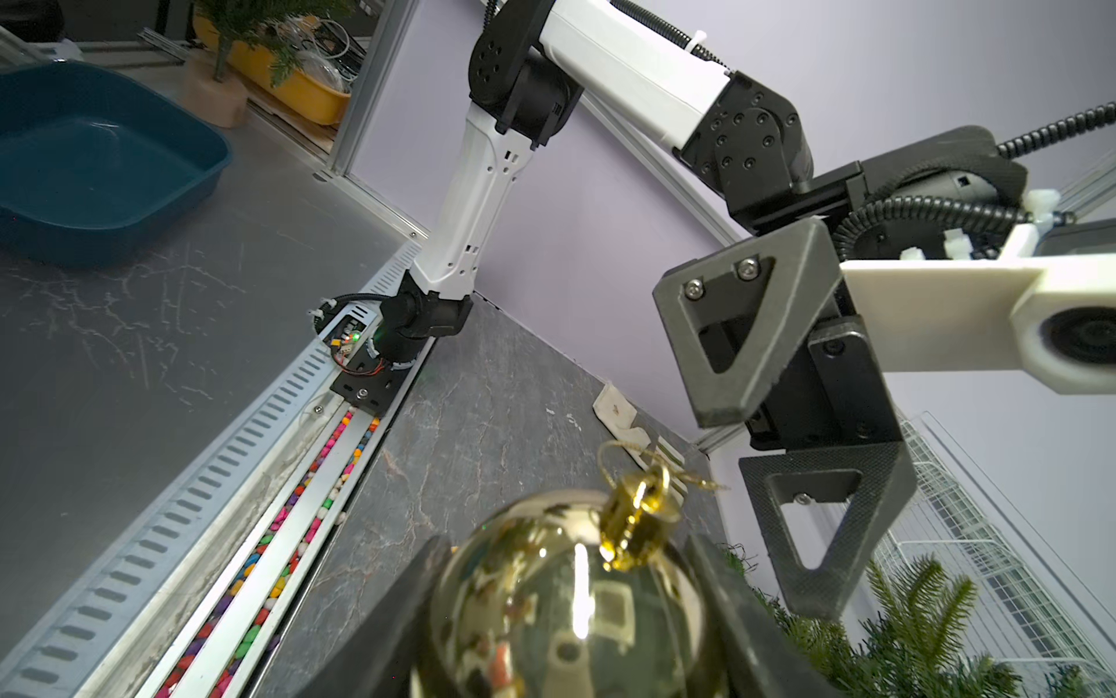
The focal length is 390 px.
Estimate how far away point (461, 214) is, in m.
0.413
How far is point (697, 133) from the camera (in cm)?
23.6
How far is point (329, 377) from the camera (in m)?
0.482
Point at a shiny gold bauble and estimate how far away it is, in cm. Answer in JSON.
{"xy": [637, 650], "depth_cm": 6.5}
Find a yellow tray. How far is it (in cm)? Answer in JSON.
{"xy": [319, 103], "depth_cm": 69.8}
